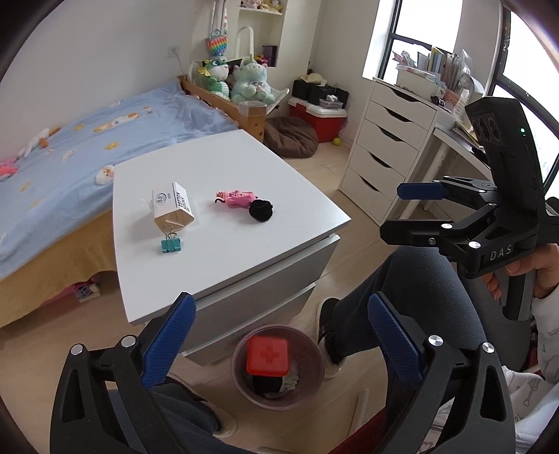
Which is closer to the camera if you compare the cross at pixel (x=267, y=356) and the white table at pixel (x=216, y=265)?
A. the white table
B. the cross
A. the white table
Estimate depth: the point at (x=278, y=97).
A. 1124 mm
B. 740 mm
A. 1124 mm
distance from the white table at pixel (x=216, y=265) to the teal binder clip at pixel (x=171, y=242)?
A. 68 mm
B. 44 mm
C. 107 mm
A. 68 mm
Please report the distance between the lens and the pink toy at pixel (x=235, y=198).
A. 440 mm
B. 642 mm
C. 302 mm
C. 302 mm
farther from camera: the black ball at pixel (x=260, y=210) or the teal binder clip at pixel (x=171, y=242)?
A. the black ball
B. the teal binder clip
A. the black ball
